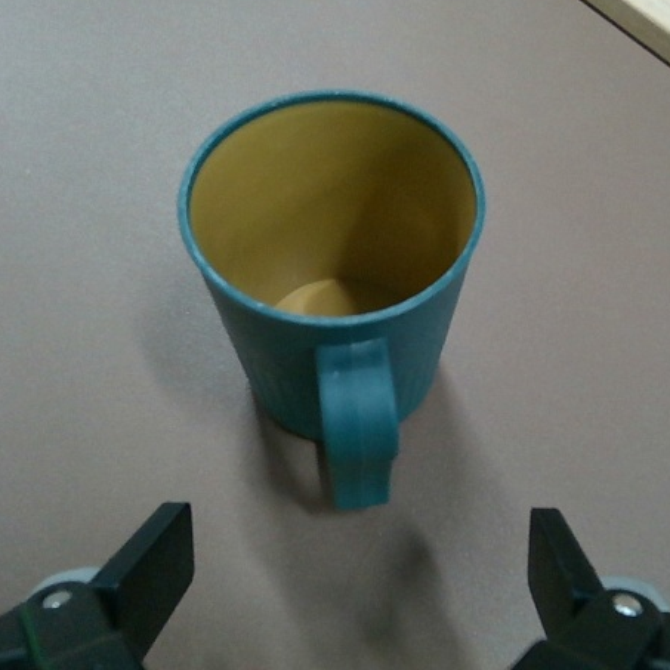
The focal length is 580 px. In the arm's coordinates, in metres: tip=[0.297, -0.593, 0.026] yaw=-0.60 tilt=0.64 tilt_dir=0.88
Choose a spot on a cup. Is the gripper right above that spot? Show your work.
Cup: at (332, 204)
Spot straight below the gripper: (362, 558)
Offset right in the image ≈ -0.013 m
Offset up in the image ≈ 0.113 m
Image right, in the arm's axes = (cos(yaw), sin(yaw)) = (cos(-0.60), sin(-0.60)) = (0.825, -0.565)
Image up, in the arm's axes = (-sin(yaw), cos(yaw)) = (0.565, 0.825)
Move = offset right × image right + offset up × image up = -0.013 × (0.825, -0.565) + 0.113 × (0.565, 0.825) = (0.053, 0.101) m
Goal = tip + move = (0.297, -0.593) + (0.053, 0.101) = (0.350, -0.492) m
Distance to move = √(0.053² + 0.101²) = 0.114 m
Lined up (within 0.02 m)? 0.114 ≥ 0.02, so no
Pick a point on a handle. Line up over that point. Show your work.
Handle: at (355, 380)
Spot straight below the gripper: (362, 558)
Offset right in the image ≈ -0.002 m
Offset up in the image ≈ 0.026 m
Image right, in the arm's axes = (cos(yaw), sin(yaw)) = (cos(-0.60), sin(-0.60)) = (0.825, -0.565)
Image up, in the arm's axes = (-sin(yaw), cos(yaw)) = (0.565, 0.825)
Move = offset right × image right + offset up × image up = -0.002 × (0.825, -0.565) + 0.026 × (0.565, 0.825) = (0.013, 0.023) m
Goal = tip + move = (0.297, -0.593) + (0.013, 0.023) = (0.310, -0.570) m
Distance to move = √(0.013² + 0.023²) = 0.026 m
Lined up to begin with (within 0.02 m)? 0.026 ≥ 0.02, so no
